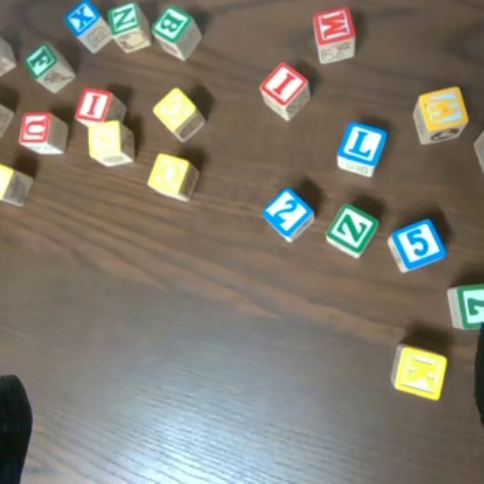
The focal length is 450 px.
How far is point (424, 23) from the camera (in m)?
0.377
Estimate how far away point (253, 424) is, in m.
0.357
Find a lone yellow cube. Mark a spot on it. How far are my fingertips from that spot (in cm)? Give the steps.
Where the fingertips would meet: at (236, 398), depth: about 9.5 cm
Lone yellow cube: at (421, 371), depth: about 30.8 cm
Ahead = object depth - fingertip depth = 30.8 - 9.5 = 21.3 cm
Right of the fingertips: about 12.9 cm
Down from the fingertips: about 6.0 cm
Total distance = sqrt(ahead^2 + right^2 + down^2) = sqrt(21.3^2 + 12.9^2 + 6.0^2) = 25.6 cm
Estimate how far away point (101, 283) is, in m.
0.406
